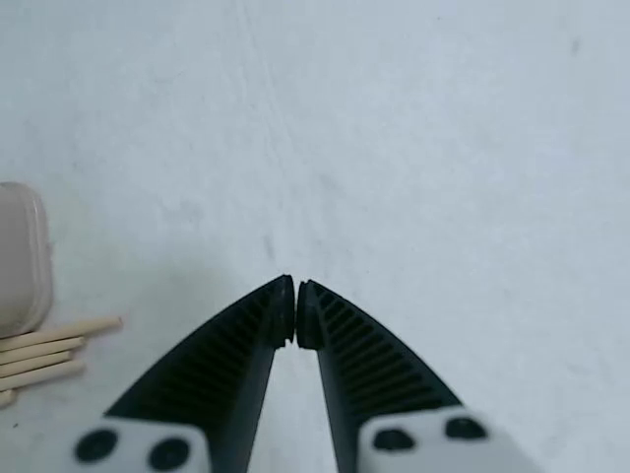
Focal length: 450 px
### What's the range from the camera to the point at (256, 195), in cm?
21.1

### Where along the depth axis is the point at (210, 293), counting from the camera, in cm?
20.5

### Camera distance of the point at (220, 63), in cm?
22.2

